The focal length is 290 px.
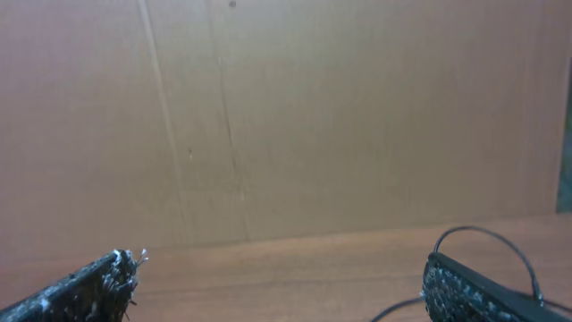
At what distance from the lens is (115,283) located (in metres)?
0.09

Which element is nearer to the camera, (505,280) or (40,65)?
(505,280)

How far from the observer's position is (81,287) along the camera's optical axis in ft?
0.23

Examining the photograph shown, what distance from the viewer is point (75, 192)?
2.334 feet

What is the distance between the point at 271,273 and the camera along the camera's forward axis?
0.55 m

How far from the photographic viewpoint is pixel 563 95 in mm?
556

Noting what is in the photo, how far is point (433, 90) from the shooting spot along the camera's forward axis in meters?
0.58

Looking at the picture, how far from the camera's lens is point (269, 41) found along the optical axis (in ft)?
1.93

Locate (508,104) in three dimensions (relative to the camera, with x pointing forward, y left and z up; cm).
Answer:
(57.1, -44.7, 11.0)

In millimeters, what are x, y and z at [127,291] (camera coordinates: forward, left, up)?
(92, 50, -42)

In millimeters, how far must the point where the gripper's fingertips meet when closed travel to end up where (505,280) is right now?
509

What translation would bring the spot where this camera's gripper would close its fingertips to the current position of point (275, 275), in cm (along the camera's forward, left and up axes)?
(44.8, 1.4, -18.3)

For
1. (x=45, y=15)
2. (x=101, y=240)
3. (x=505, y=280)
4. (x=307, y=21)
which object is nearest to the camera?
(x=505, y=280)

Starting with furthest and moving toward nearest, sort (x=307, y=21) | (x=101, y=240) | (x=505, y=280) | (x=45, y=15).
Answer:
(x=101, y=240) > (x=45, y=15) > (x=307, y=21) > (x=505, y=280)

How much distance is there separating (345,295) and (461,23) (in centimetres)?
54.0

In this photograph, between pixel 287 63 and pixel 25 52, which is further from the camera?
pixel 25 52

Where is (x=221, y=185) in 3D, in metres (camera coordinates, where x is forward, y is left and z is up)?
(0.670, 0.143, -0.060)

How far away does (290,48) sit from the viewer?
0.59m

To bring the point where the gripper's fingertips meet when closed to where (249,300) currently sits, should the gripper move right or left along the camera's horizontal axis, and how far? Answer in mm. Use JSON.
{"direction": "left", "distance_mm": 57}

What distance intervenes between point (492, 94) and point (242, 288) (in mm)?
610

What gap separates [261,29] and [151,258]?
0.57 metres

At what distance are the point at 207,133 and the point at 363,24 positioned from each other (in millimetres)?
393

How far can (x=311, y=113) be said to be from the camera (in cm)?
61.5

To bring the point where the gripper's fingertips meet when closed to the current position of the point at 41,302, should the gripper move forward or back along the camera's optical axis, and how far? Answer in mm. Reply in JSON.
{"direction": "back", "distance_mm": 33}

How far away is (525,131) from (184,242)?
2.593 ft

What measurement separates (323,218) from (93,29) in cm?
65.3

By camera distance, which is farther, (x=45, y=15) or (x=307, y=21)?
(x=45, y=15)
